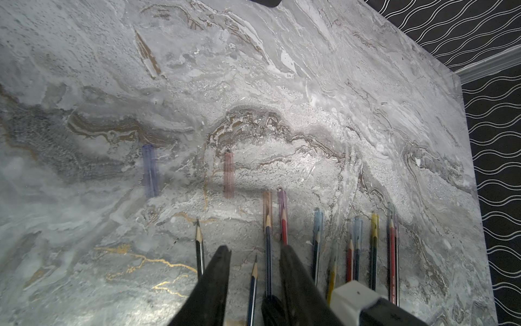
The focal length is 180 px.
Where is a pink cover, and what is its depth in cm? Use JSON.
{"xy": [229, 175], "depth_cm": 20.7}
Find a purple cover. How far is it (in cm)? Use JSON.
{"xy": [149, 169], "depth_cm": 17.4}
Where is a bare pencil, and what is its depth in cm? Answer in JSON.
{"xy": [253, 282], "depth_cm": 19.9}
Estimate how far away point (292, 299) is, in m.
0.071
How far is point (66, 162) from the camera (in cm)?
15.0
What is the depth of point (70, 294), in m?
0.139
